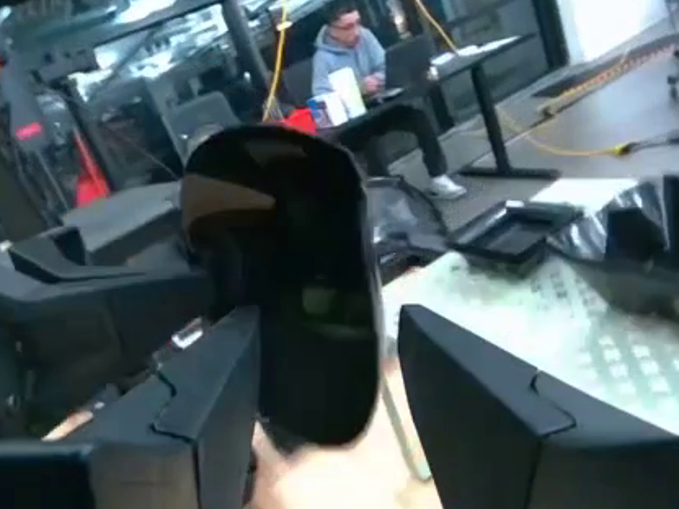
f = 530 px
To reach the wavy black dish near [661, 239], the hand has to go right.
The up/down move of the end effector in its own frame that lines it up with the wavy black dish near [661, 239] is 4 cm down.
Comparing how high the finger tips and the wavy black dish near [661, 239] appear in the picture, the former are lower.
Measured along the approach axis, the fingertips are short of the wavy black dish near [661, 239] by 16 cm.
